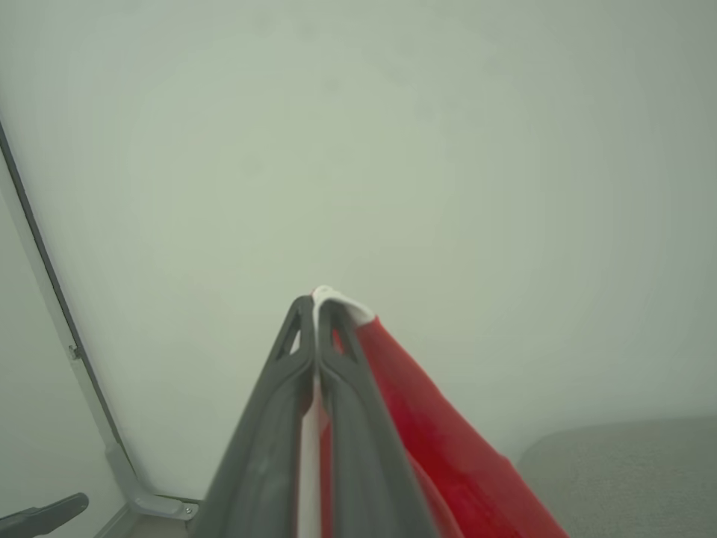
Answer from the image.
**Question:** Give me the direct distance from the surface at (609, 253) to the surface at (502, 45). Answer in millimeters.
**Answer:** Looks like 278 mm.

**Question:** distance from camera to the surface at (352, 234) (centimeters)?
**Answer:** The depth is 55.7 cm.

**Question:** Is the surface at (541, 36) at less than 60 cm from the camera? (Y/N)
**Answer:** Y

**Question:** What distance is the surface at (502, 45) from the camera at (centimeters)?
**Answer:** Estimated at 43.9 cm.

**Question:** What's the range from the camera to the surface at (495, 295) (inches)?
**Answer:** It's 20.5 in away.

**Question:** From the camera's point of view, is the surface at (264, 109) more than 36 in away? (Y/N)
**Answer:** N

